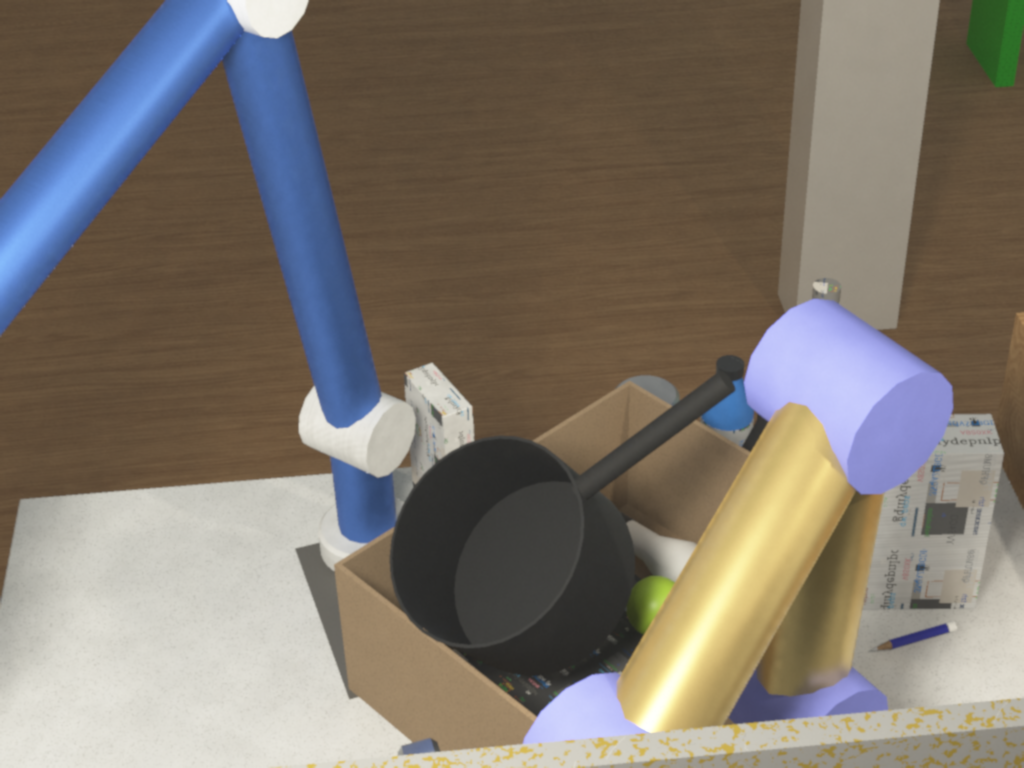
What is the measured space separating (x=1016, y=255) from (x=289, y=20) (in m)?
2.561

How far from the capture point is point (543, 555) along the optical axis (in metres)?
1.677

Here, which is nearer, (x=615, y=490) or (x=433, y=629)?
(x=433, y=629)

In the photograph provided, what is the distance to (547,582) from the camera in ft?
5.459

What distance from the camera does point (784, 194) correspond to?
3893 millimetres

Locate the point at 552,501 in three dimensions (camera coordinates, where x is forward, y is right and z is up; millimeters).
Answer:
(1695, 39, -113)

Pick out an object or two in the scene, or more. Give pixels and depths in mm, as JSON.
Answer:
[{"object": "pot", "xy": [522, 546], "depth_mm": 1692}]

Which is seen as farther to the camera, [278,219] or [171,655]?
[171,655]

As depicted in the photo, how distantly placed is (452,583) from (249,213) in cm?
231.5

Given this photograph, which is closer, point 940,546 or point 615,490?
point 940,546

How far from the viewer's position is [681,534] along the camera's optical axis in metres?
1.906

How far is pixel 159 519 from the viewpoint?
196.3 cm

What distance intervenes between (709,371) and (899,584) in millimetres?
1606

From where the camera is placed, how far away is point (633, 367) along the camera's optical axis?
340.5cm

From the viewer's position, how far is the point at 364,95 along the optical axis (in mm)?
4310

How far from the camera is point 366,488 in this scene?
182.3 centimetres

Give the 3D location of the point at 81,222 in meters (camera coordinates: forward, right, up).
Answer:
(1.337, -0.328, 0.123)

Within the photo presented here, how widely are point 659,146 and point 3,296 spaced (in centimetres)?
291.0
